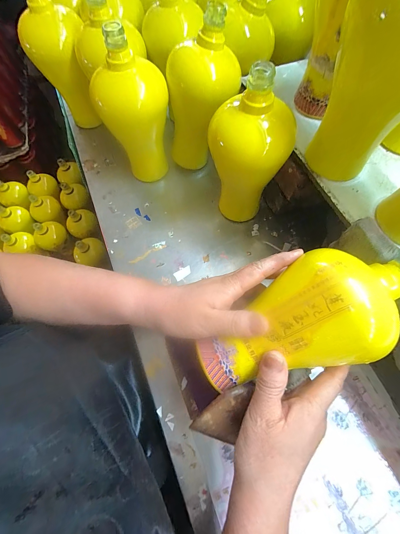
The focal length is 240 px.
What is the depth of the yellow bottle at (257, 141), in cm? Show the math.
Opposite edges: (266, 61), (233, 221)
Real span ≈ 23.0 cm
Span in pixels = √((266 - 233)² + (221 - 61)²) = 163 px
Distance from the camera = focal length · real span / span in pixels = 240 · 23.0 / 163 = 33.9 cm
